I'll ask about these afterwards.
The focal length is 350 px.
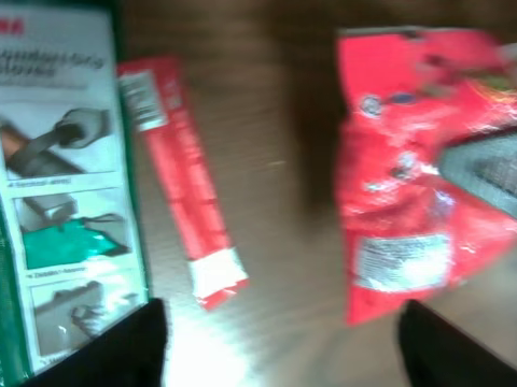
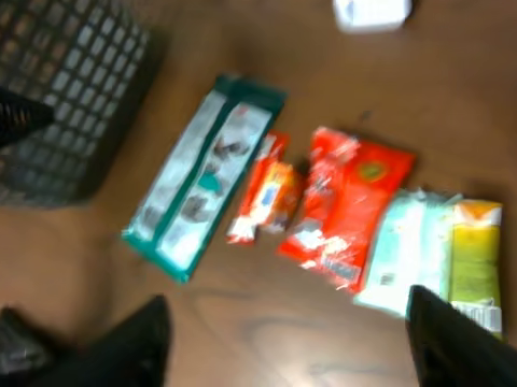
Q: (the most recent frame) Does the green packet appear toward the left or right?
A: Left
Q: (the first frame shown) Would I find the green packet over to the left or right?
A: Left
